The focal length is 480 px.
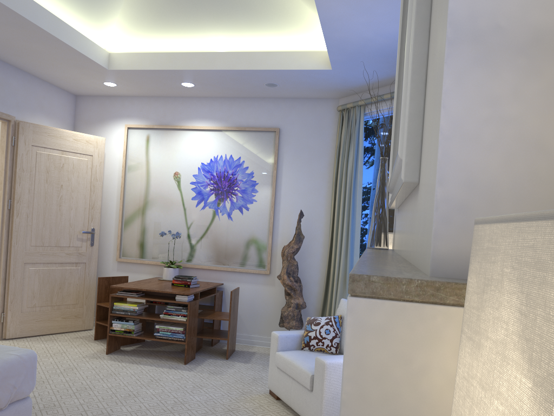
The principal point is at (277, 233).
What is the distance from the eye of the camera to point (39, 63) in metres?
4.22

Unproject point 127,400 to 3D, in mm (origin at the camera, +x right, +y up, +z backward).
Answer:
(-981, -1092, -3141)

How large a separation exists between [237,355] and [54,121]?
303 cm

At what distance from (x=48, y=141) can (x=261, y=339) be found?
111 inches

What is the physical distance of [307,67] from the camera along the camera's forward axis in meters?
3.91

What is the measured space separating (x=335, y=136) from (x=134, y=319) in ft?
8.35

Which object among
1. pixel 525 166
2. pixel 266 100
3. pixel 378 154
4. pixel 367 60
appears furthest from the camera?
pixel 266 100

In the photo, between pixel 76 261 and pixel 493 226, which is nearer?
pixel 493 226

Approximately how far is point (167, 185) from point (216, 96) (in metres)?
1.05

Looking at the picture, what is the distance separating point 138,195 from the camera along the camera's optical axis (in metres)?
5.09

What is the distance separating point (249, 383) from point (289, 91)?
267cm

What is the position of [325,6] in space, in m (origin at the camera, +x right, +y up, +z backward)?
(0.28, 1.33, -2.80)

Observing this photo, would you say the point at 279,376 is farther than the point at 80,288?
No

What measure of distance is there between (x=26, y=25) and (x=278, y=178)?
2.46 m

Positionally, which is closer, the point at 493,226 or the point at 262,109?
the point at 493,226

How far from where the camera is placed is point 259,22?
3891 mm

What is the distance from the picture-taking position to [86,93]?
515 centimetres

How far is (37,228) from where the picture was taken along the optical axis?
456 cm

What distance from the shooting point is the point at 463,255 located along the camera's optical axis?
0.62 m

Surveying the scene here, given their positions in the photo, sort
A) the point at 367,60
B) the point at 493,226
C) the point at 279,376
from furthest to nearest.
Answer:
1. the point at 367,60
2. the point at 279,376
3. the point at 493,226

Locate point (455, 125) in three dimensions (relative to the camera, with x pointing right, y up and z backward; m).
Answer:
(0.23, 0.14, -0.62)

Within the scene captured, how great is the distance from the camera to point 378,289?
577 millimetres

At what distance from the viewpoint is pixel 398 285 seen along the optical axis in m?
0.57
